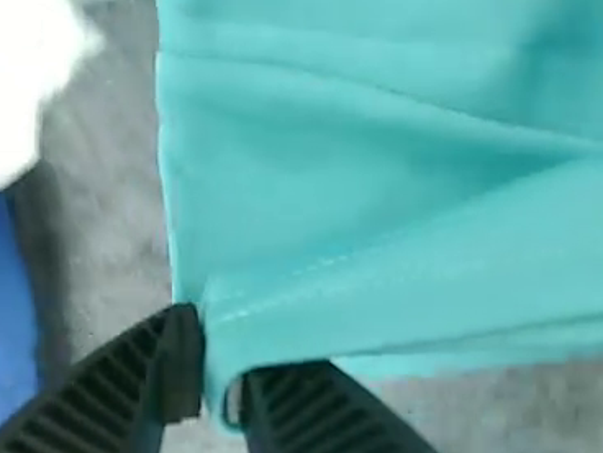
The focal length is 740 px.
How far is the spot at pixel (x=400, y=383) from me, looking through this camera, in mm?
223 millimeters.
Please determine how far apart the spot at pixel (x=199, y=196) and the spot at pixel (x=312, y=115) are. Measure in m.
0.030 meters.
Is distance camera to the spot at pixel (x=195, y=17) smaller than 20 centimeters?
Yes.
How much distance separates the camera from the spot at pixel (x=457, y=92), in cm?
16.5 centimeters.
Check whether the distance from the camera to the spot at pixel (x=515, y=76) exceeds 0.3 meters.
No.
